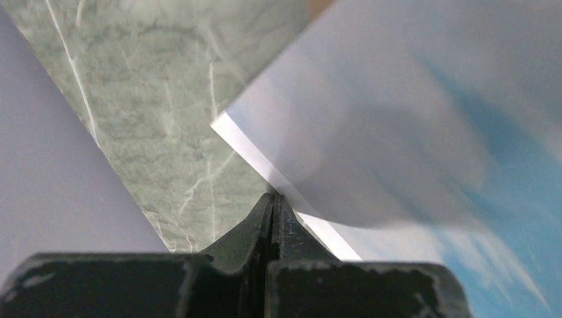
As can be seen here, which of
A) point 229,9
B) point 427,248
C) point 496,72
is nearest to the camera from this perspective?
point 496,72

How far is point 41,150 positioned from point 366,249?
0.593 feet

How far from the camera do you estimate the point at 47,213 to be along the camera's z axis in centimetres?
18.2

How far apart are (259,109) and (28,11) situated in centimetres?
11.1

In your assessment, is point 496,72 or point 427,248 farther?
point 427,248

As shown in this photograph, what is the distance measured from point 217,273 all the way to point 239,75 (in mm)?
87

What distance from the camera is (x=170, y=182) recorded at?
0.585 ft

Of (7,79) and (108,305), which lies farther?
(7,79)

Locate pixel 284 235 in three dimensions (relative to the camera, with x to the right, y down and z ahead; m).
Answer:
(0.001, 0.023, 0.093)

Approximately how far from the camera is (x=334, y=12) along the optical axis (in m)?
0.088

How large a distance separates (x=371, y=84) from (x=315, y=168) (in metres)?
0.043

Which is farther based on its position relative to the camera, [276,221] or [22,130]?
[22,130]

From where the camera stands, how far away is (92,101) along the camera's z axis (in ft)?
0.524

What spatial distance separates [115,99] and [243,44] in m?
0.081

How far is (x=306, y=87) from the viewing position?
0.106 metres

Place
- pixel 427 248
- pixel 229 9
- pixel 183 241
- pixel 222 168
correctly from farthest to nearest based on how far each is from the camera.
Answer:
pixel 183 241, pixel 222 168, pixel 427 248, pixel 229 9

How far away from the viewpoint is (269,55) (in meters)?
0.105

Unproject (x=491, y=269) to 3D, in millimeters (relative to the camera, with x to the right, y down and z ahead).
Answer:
(83, 44, 120)

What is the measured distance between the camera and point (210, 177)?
161mm

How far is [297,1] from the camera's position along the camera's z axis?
0.298ft

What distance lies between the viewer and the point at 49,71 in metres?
0.157

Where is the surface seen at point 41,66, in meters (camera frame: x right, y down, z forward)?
(-0.120, -0.046, 0.160)
